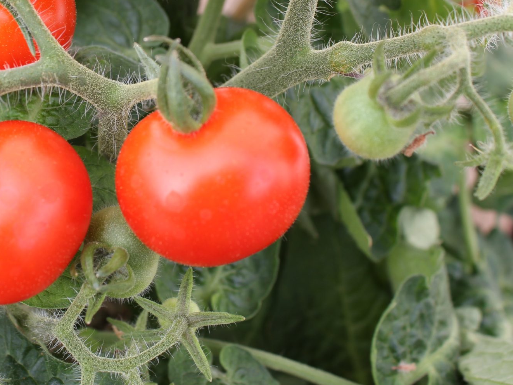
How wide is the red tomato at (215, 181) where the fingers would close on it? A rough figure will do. 3 cm
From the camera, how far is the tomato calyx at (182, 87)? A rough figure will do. 13 cm
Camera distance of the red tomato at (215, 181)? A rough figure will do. 13 cm
